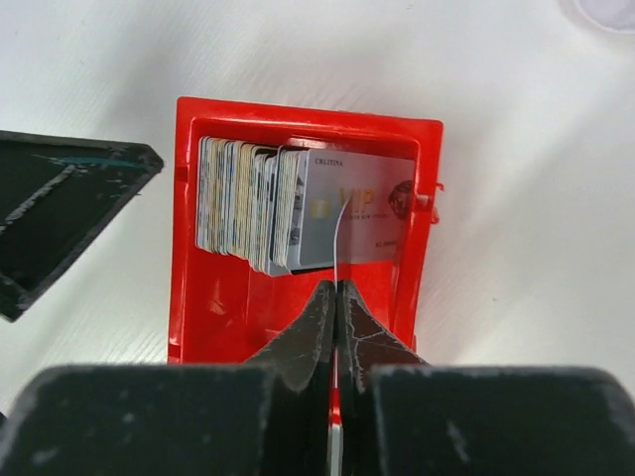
Can you tell how much farther the camera is from the spot at pixel (472, 152) than from the spot at pixel (128, 450)? Answer in a sentence. -> It's 21.0 centimetres deeper.
Depth to the spot at pixel (424, 447), please. Tell me briefly. -> Approximately 3.0 centimetres.
How far away from the viewer does the spot at pixel (238, 276) sit? Tell me briefly. -> About 25.9 centimetres.
What depth would a depth sensor at the camera report for the spot at pixel (595, 275)? Answer in a sentence. -> The camera is 23.6 centimetres from the spot at pixel (595, 275).
Could you work out the distance between the spot at pixel (238, 276) and the spot at pixel (595, 275)? Tell me briefly. -> Looks like 20.8 centimetres.
the depth at the spot at pixel (570, 245)? Answer in a sentence. -> I'd estimate 23.7 centimetres.
I'd like the distance from the camera to the spot at pixel (389, 34). Answer in a sentence. -> It's 24.2 centimetres away.
